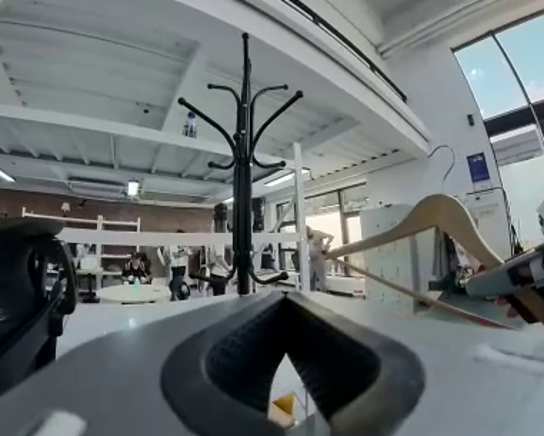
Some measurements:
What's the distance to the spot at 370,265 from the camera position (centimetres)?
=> The camera is 377.1 cm from the spot at 370,265.
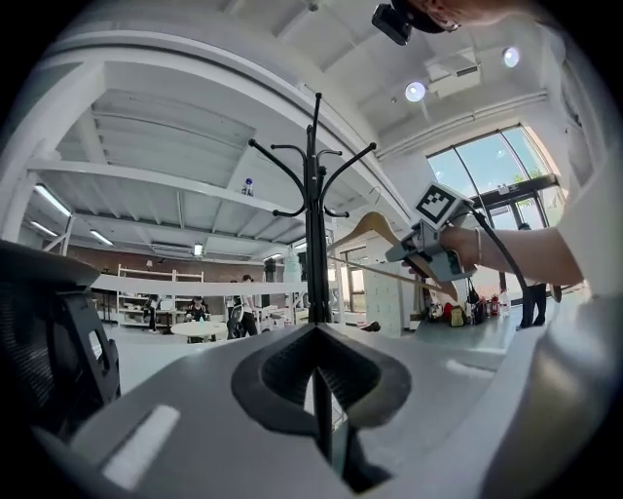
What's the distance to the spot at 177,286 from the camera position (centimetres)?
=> The camera is 39.1 cm from the spot at 177,286.
